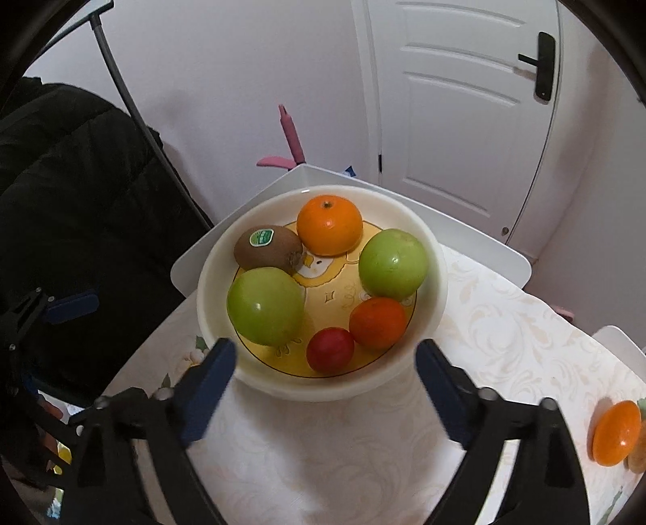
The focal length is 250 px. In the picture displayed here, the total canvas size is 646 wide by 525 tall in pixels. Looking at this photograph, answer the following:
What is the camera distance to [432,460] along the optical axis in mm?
119

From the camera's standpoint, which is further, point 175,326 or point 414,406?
point 175,326

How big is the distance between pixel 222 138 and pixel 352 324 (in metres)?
0.679

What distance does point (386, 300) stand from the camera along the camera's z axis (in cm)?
15.9

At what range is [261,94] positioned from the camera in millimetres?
589

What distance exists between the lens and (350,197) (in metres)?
0.235

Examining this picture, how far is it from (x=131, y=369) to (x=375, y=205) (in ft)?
0.975

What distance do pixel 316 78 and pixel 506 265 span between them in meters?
0.893

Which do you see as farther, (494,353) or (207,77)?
(207,77)

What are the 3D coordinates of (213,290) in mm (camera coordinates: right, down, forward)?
(-94, 13, 197)

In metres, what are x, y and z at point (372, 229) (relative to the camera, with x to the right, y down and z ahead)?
(0.047, -0.044, 0.232)

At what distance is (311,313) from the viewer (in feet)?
0.638

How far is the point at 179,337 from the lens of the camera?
0.199 meters

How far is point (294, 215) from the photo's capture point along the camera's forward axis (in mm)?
250

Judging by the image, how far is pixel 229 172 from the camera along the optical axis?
2.197 feet

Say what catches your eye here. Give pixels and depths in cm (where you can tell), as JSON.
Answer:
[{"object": "white bowl", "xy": [436, 283], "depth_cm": 16.4}, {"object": "kiwi", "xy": [267, 246], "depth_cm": 19.1}, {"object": "small red fruit", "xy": [329, 349], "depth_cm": 14.7}, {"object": "small reddish-orange fruit", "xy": [378, 323], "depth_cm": 14.8}, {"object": "brownish fruit", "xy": [640, 448]}]

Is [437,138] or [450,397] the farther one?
[437,138]

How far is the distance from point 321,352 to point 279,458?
0.280 ft
